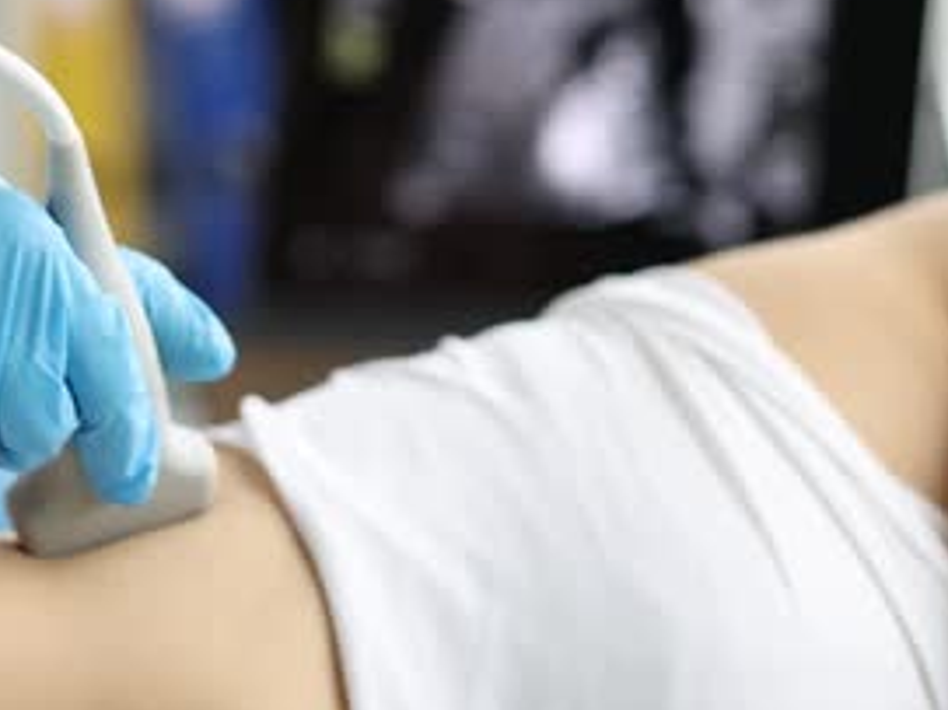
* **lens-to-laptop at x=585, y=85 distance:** 1.48 m
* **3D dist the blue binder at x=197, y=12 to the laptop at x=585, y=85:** 0.40 m
